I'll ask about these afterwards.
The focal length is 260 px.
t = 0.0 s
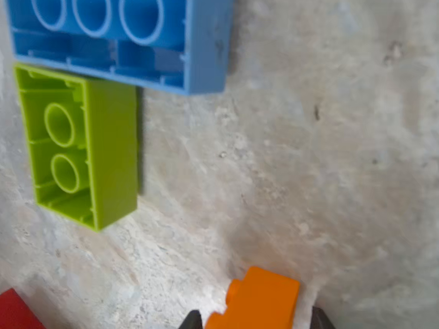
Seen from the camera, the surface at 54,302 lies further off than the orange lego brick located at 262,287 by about 3.5 inches.
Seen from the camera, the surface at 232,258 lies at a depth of 4.0 inches.
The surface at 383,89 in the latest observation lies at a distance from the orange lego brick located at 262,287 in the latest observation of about 2.8 inches.
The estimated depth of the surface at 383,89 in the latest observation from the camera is 2.5 inches.
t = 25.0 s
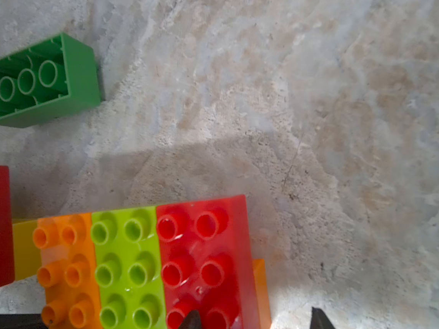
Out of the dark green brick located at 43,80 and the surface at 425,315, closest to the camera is the surface at 425,315.
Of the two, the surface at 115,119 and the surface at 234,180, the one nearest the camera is the surface at 234,180.
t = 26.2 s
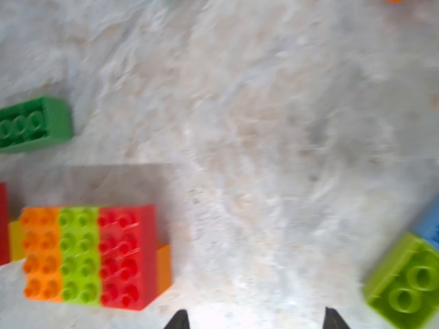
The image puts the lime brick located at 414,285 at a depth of 5.3 inches.
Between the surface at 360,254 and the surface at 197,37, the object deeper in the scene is the surface at 197,37.
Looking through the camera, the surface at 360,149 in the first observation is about 2.7 inches away.
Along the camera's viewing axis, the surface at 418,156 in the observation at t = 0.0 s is 2.5 inches out.
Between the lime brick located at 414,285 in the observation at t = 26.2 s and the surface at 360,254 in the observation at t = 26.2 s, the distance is 1.4 inches.
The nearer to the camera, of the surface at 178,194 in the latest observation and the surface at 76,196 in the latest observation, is the surface at 178,194 in the latest observation.
